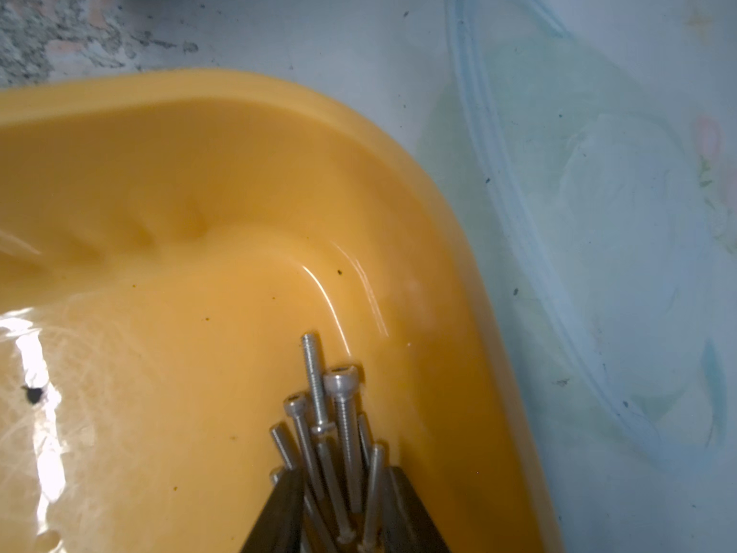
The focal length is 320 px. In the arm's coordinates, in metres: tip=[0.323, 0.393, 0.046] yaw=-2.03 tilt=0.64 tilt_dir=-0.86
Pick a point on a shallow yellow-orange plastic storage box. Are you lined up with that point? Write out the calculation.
Shallow yellow-orange plastic storage box: at (120, 234)
Where the gripper would land if lowered straight down: (319, 456)
Error right in the picture ≈ -0.064 m
Error up in the picture ≈ 0.068 m
Picture right, in the arm's axes = (cos(yaw), sin(yaw)) = (cos(-2.03), sin(-2.03)) = (-0.443, -0.896)
Picture up, in the arm's axes = (-sin(yaw), cos(yaw)) = (0.896, -0.443)
Move = error right * picture right + error up * picture up = -0.064 * (-0.443, -0.896) + 0.068 * (0.896, -0.443) = (0.089, 0.027) m
Goal = tip + move = (0.323, 0.393) + (0.089, 0.027) = (0.412, 0.420) m
Distance to move = sqrt(0.089^2 + 0.027^2) = 0.093 m
Lined up (within 0.02 m)? 0.093 >= 0.02, so no
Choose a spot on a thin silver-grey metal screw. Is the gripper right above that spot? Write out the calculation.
Thin silver-grey metal screw: at (296, 403)
Where the gripper would land if lowered straight down: (319, 456)
Error right in the picture ≈ -0.008 m
Error up in the picture ≈ 0.017 m
Picture right, in the arm's axes = (cos(yaw), sin(yaw)) = (cos(-2.03), sin(-2.03)) = (-0.443, -0.896)
Picture up, in the arm's axes = (-sin(yaw), cos(yaw)) = (0.896, -0.443)
Move = error right * picture right + error up * picture up = -0.008 * (-0.443, -0.896) + 0.017 * (0.896, -0.443) = (0.019, 0.000) m
Goal = tip + move = (0.323, 0.393) + (0.019, 0.000) = (0.342, 0.393) m
Distance to move = sqrt(0.019^2 + 0.000^2) = 0.019 m
Lined up (within 0.02 m)? 0.019 < 0.02, so yes
